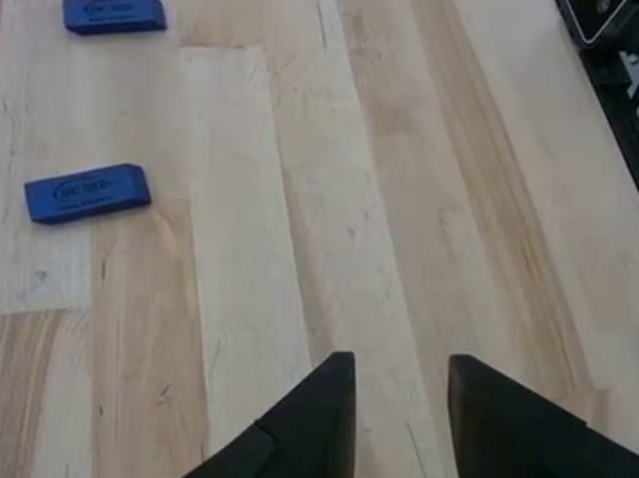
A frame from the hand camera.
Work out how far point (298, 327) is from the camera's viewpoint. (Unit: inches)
9.6 inches
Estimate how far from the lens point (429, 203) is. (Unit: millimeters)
280 millimeters
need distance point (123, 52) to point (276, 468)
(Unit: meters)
0.284 meters
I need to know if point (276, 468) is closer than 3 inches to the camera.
yep
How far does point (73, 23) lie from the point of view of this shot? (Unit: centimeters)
30.0 centimeters
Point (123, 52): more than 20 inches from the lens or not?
nope
